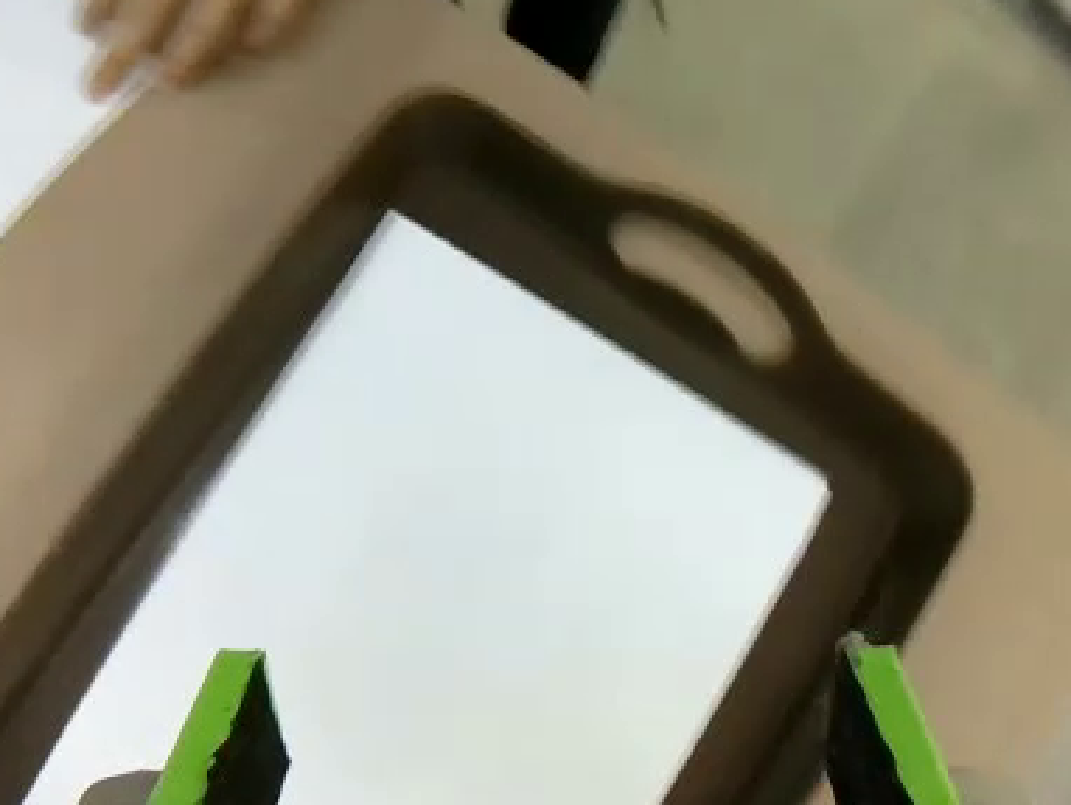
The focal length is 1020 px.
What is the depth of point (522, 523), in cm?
38.0
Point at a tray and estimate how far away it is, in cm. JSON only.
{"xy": [447, 164], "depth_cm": 41.5}
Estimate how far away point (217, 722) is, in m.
0.114
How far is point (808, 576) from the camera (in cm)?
37.2
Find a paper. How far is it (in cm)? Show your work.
Location: (503, 556)
Opposite edges: (195, 511), (660, 798)
Apparent size = sqrt((660 - 195)**2 + (798 - 511)**2) = 546 px
Actual size ~ 21.0 cm
Distance = focal length * actual size / apparent size = 1020 * 21.0 / 546 = 39.2 cm
